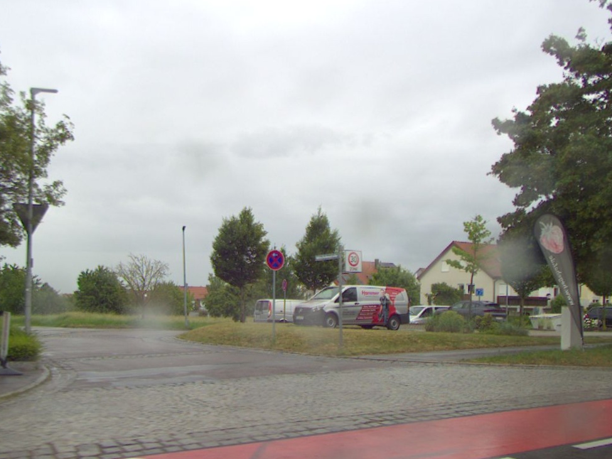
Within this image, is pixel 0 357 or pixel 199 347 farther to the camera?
pixel 199 347

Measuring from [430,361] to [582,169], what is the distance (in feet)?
19.6

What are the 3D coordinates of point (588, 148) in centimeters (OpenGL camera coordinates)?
(653, 176, -1592)

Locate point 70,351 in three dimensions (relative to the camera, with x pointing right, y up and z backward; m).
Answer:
(-6.09, -3.01, -15.12)

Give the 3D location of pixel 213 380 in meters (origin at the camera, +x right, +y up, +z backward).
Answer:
(-1.53, -2.40, -9.99)

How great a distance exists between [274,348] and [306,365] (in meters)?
4.50

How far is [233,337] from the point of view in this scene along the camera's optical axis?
1949 cm

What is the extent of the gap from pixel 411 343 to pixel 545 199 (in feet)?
16.3

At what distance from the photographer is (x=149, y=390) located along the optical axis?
28.9 feet

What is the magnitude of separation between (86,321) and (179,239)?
759 cm

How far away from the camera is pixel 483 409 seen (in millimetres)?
7971

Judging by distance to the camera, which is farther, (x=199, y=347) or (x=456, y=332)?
(x=456, y=332)

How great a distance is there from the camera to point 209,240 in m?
28.8

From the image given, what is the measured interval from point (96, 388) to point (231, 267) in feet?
64.6

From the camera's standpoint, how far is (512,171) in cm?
1750

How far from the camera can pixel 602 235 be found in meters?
16.1

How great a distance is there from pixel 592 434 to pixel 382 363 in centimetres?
685

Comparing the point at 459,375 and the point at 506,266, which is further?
the point at 506,266

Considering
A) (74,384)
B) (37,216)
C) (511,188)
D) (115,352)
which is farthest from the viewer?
(511,188)

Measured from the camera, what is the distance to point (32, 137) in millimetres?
12127

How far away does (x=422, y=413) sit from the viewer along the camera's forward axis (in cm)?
758

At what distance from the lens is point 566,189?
16.7 metres

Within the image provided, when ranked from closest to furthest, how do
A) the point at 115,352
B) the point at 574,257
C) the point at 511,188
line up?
the point at 115,352
the point at 574,257
the point at 511,188
